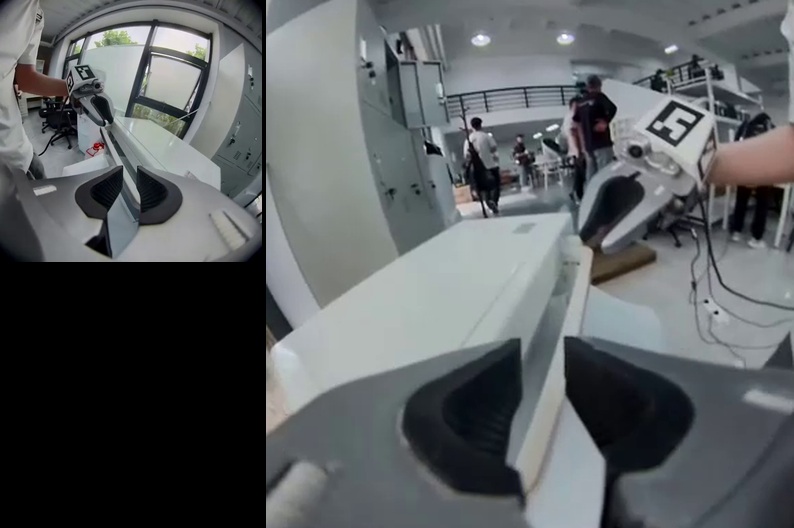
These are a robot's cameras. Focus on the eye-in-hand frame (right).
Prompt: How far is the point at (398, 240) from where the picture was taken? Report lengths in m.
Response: 0.62

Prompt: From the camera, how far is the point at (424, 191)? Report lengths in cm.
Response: 102

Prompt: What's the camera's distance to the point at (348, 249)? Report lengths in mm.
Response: 550

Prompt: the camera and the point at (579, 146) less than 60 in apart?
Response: no

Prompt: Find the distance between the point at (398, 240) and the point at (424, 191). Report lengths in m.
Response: 0.54

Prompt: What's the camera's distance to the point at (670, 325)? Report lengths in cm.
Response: 117

